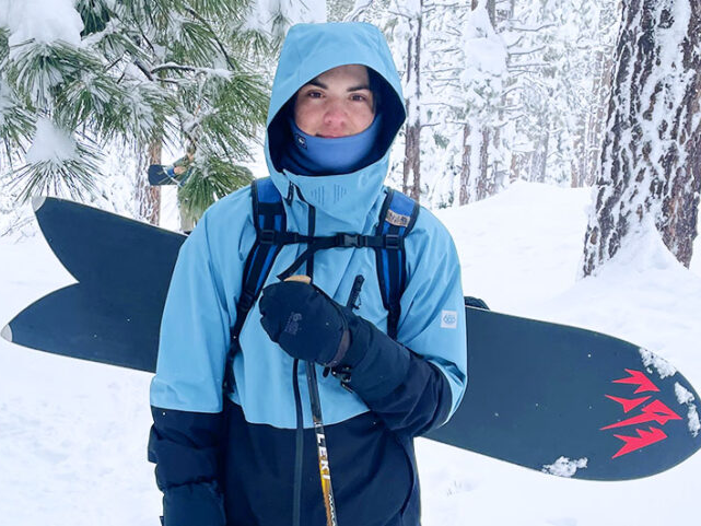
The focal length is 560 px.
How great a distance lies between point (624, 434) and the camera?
2688 mm

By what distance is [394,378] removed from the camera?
1.44 meters

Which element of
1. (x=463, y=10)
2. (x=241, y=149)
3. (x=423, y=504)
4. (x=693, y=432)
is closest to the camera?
(x=693, y=432)

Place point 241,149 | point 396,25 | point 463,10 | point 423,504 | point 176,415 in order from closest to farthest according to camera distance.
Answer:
1. point 176,415
2. point 423,504
3. point 241,149
4. point 396,25
5. point 463,10

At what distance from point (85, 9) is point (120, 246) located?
5.41ft

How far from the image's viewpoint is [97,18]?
358 cm

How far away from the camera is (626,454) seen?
2672mm

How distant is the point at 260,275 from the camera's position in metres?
1.54

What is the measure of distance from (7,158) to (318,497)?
11.4ft

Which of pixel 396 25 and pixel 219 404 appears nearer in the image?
pixel 219 404

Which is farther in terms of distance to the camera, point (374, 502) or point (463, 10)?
point (463, 10)

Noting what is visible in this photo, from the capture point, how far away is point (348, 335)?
56.1 inches

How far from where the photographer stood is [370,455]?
1.55m

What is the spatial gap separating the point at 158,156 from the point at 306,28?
509 centimetres

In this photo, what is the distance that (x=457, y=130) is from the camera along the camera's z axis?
22.5 meters

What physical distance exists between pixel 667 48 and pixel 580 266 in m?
1.93

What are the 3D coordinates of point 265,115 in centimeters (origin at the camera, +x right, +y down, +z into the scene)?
(-58, -100, 379)

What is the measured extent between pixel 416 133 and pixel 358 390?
1467 centimetres

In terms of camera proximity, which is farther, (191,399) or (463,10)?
(463,10)

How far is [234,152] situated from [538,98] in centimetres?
2086

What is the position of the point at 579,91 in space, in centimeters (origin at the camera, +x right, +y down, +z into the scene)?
(1172, -880, 2842)

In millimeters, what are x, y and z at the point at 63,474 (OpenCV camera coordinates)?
(-1744, 1285, 3441)

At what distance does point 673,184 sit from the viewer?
451 centimetres
